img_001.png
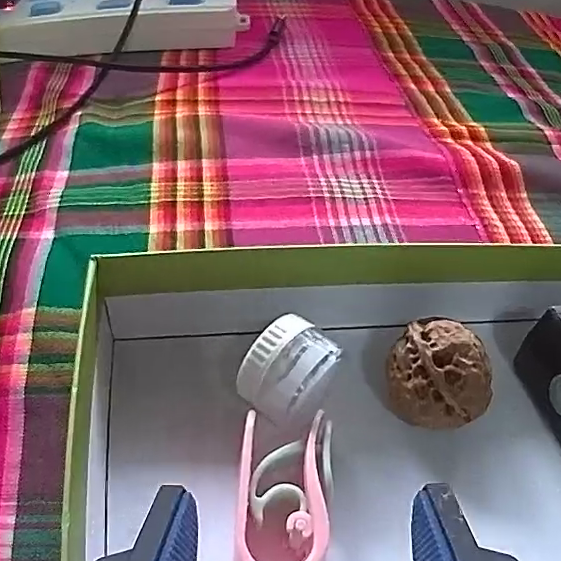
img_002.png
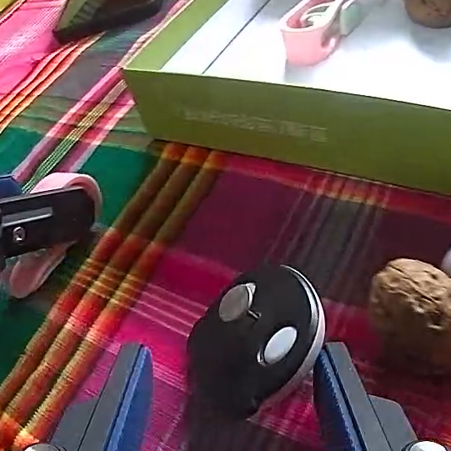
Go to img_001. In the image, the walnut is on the right.
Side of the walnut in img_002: right.
